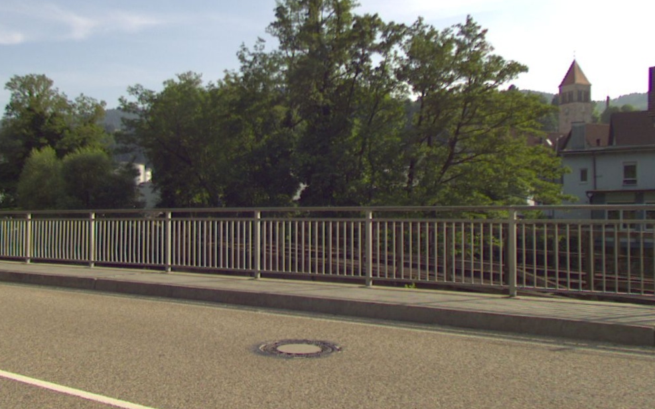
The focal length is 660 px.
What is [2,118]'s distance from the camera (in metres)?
57.1

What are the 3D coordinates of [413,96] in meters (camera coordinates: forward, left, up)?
(45.35, -5.60, 7.05)

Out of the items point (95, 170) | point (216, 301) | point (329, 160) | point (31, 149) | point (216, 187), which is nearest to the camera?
point (216, 301)

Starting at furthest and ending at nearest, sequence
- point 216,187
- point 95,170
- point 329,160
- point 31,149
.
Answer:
point 31,149 > point 95,170 > point 216,187 > point 329,160

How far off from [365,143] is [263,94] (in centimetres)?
1062

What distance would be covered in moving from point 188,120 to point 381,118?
12.7 meters

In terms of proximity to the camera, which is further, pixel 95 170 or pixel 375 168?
pixel 95 170

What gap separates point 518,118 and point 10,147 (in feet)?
139

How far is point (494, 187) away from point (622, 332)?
28.9 m

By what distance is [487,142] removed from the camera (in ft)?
124

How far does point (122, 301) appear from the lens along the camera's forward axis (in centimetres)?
1024

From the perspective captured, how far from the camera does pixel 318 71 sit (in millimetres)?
41653

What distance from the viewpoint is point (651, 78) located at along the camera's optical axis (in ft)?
216

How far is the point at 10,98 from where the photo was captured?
59.0 metres

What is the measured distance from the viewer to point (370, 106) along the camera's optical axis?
147ft

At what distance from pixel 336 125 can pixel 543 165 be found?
12713 mm

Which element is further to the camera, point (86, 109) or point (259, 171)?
point (86, 109)

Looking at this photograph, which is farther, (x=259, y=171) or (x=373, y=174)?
(x=259, y=171)

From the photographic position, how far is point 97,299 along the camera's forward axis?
34.7ft

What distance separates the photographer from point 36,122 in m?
56.5

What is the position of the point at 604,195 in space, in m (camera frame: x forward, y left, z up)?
(51.99, -20.16, 0.68)

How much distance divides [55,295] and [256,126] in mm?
34591

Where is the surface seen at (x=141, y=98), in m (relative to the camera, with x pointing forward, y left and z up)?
(43.46, 12.55, 6.98)
